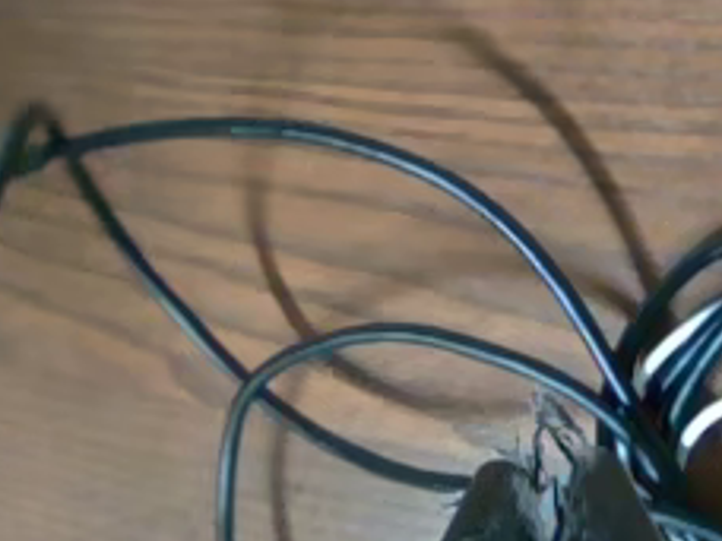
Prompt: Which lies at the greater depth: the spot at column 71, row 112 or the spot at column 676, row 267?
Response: the spot at column 71, row 112

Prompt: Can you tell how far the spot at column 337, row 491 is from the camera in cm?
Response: roughly 28.1 centimeters

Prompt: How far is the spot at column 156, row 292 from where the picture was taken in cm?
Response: roughly 31.4 centimeters

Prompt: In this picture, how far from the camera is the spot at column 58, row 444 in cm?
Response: roughly 33.4 centimeters

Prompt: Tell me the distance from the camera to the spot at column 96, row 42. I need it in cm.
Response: roughly 33.1 centimeters

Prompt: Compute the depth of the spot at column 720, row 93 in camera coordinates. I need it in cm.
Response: roughly 22.7 centimeters

